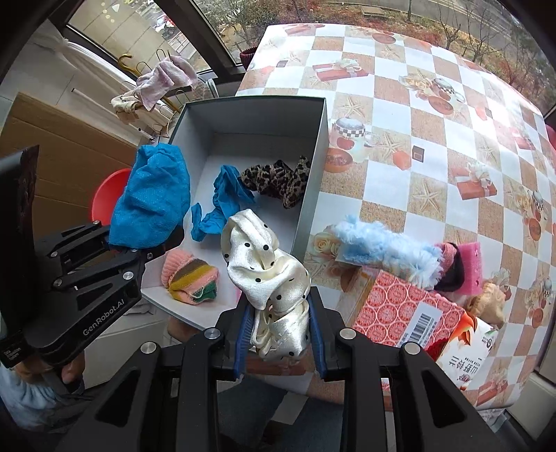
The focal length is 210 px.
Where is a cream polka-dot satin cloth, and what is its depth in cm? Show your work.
Position in the image: (267, 264)
Endpoints: (241, 294), (308, 272)
Span in pixels = sqrt((308 - 241)**2 + (294 - 272)**2) = 71 px
Actual span ~ 3.4 cm
Depth = focal length * actual span / span in pixels = 210 * 3.4 / 71 = 10.1 cm
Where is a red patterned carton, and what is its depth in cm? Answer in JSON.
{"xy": [399, 309], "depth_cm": 11.8}
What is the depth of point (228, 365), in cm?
6.7
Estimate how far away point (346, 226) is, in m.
0.232
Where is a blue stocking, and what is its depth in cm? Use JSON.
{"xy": [222, 205], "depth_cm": 28.3}
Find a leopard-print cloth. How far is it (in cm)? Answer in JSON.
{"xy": [278, 181], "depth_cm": 24.5}
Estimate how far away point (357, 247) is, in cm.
22.7
